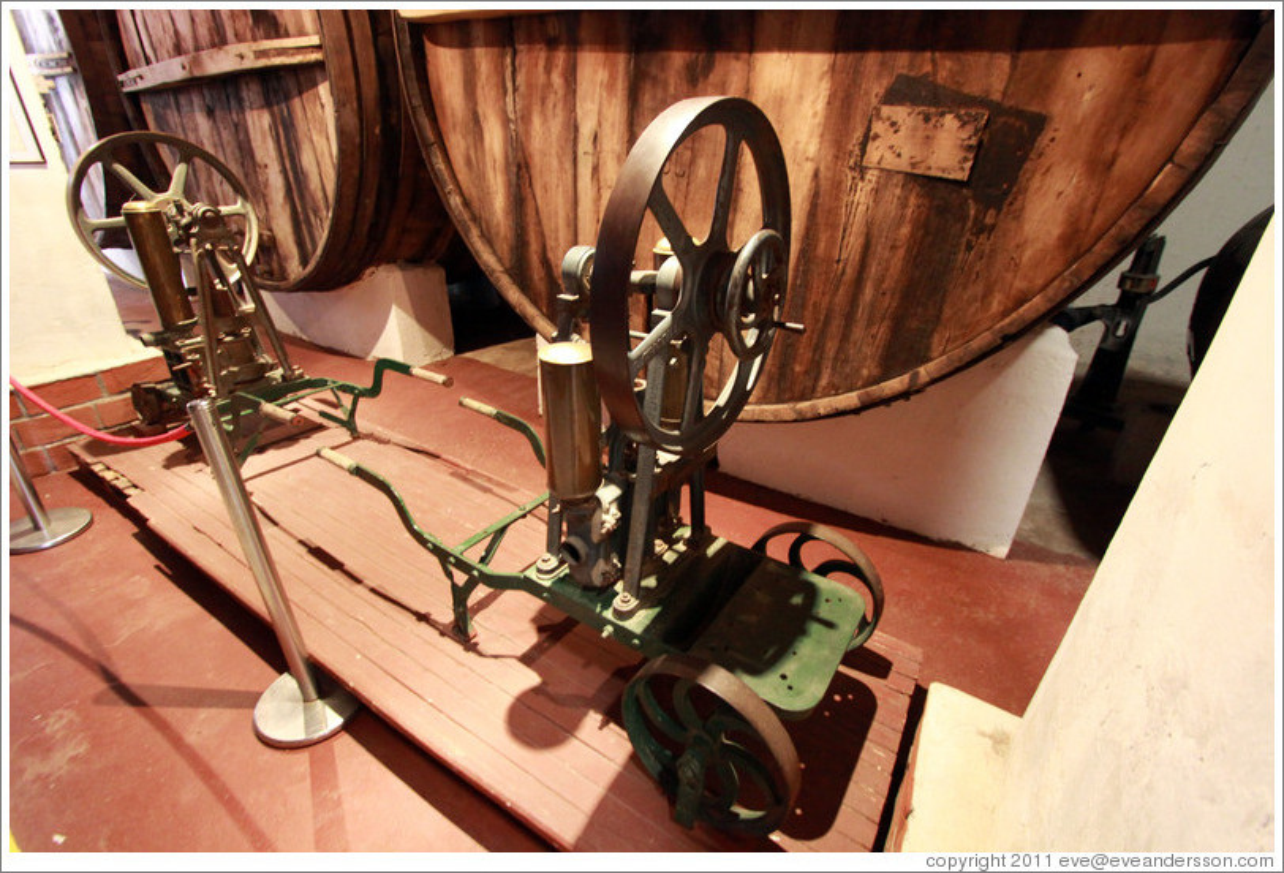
> Let's figure out how wide the brass cylinder at <571, 419> is.
Options: 0.4 feet | 1.8 feet | 0.9 feet
0.4 feet
> Distance between the brass cylinder at <571, 419> and the round metal base plate at <299, 714> please
Options: 3.7 feet | 2.0 feet | 7.1 feet
3.7 feet
> Measure the second wooden barrel at <291, 128> to the large wooden barrel at <867, 143>, straight line.
Options: 15.8 feet | 9.4 feet
9.4 feet
> What is the true length of the metal pole stand at <298, 685>, not its size in pixels?
Options: 3.1 feet | 4.8 feet | 2.0 feet
3.1 feet
> I'd like to know which is nearer the camera: the metal pole stand at <298, 685> or the brass cylinder at <571, 419>.
Options: the metal pole stand | the brass cylinder
the brass cylinder
